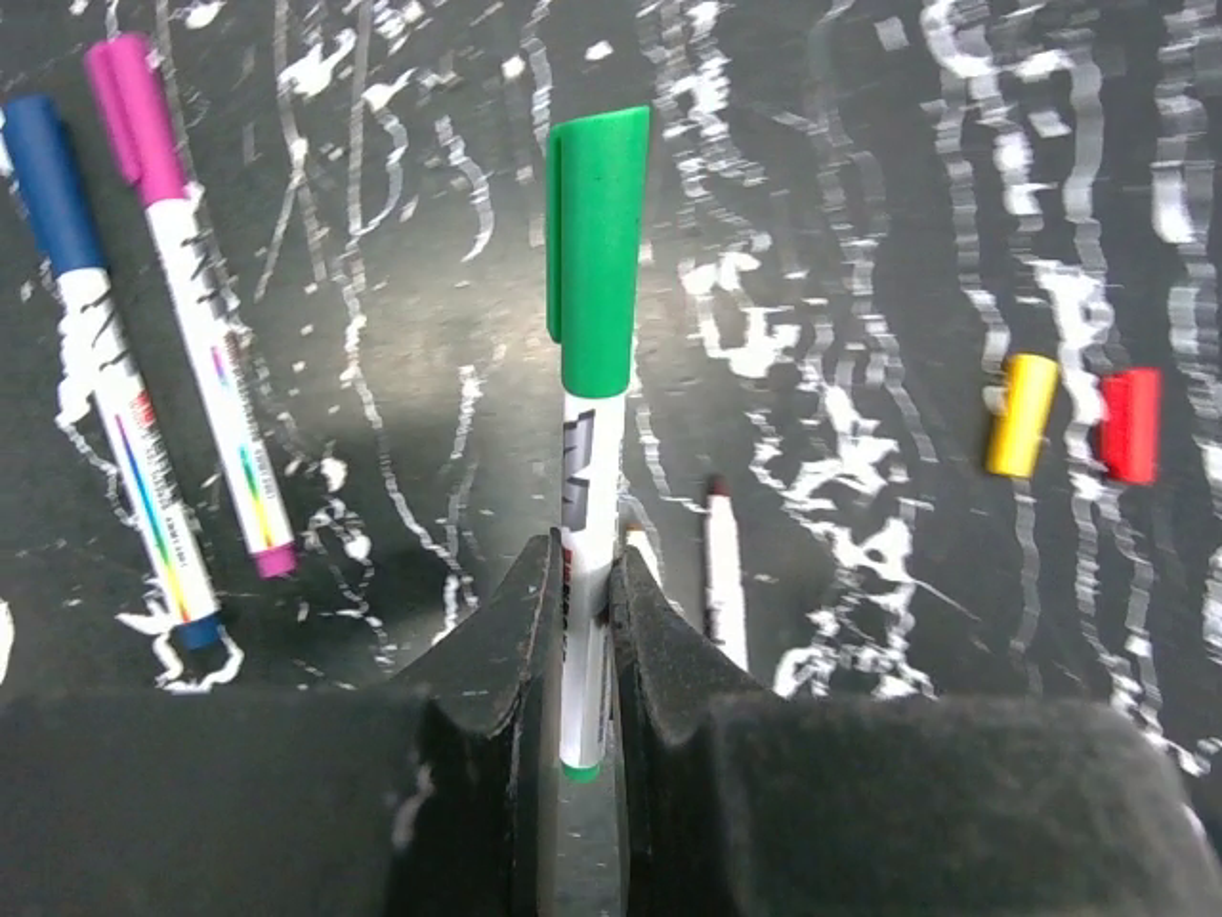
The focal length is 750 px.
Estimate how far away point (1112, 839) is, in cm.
3.0
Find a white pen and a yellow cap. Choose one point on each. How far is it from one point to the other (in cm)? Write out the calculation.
White pen: pixel (128, 94), depth ≈ 18.2 cm
Yellow cap: pixel (1028, 373), depth ≈ 25.6 cm
Difference in the image plane ≈ 27.0 cm
Depth difference = 25.6 − 18.2 = 7.4 cm
Total distance = √(difference in the image plane² + depth difference²) = √(27.0² + 7.4²) = 28.0 cm
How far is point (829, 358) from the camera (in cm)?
24.7
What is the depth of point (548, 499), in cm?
22.6
